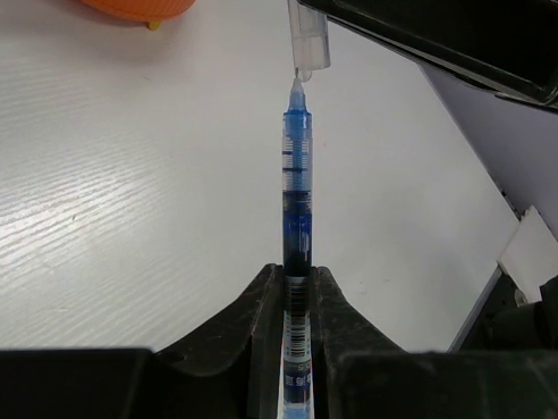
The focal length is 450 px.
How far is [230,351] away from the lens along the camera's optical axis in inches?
3.05

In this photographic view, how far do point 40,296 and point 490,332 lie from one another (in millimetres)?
419

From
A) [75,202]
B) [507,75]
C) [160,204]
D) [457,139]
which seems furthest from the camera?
[457,139]

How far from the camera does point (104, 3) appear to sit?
33.0 cm

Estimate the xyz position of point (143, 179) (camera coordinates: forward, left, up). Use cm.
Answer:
(31.7, 9.3, 2.0)

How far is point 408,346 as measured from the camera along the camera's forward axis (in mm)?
396

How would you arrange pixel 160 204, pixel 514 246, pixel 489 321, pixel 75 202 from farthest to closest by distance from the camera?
pixel 514 246, pixel 489 321, pixel 160 204, pixel 75 202

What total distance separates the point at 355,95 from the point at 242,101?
0.554 ft

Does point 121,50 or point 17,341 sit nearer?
point 17,341

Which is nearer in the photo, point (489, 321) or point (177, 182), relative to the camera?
point (177, 182)

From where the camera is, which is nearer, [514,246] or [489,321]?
[489,321]

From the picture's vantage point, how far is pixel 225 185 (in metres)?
0.35

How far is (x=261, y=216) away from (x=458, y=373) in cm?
33.2

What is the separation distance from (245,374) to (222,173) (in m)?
0.30

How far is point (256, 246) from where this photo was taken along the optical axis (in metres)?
0.35

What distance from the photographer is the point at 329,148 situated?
17.65 inches

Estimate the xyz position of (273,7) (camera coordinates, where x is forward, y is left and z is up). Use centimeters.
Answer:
(49.4, 0.5, 22.1)

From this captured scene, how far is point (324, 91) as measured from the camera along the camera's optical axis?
0.48 m

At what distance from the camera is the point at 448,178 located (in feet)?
1.85

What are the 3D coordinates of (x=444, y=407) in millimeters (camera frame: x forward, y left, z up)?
(30, -12, -14)

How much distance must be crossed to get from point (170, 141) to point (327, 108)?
19.5 centimetres

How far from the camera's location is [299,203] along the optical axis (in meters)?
0.14

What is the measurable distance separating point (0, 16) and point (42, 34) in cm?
2.4
